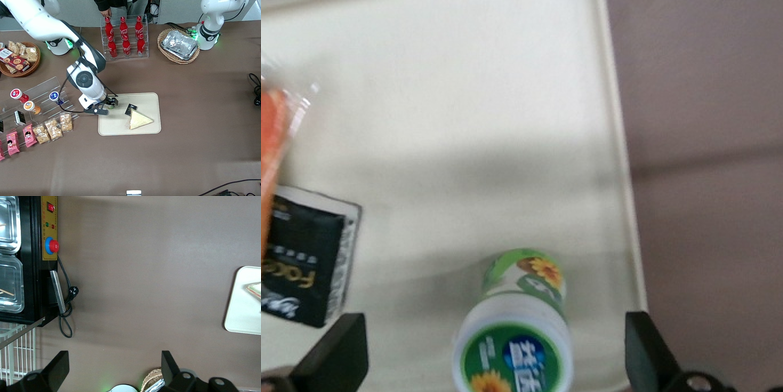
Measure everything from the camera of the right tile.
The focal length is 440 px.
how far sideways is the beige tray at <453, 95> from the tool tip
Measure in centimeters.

Left: 3.4 centimeters.

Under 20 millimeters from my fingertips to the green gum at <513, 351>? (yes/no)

No.

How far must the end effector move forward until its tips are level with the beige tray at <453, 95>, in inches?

4.5 inches.

